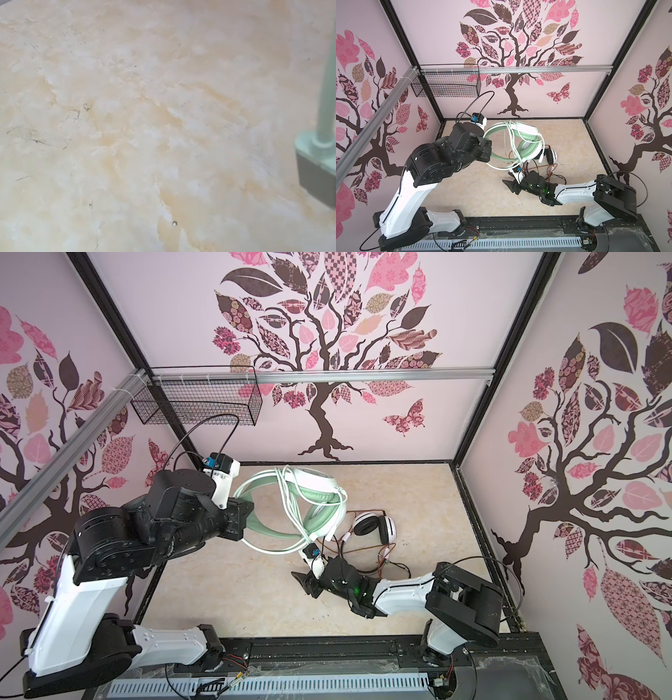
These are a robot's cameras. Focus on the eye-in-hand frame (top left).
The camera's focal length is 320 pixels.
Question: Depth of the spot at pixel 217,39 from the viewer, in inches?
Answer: 14.9 inches.

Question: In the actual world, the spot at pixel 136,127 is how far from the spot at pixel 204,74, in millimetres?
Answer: 94 millimetres.

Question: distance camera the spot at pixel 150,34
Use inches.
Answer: 15.4 inches.

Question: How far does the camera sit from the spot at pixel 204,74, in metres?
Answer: 0.341 metres.

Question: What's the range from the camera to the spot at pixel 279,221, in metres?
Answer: 0.242 metres.

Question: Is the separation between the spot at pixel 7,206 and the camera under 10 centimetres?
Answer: No.

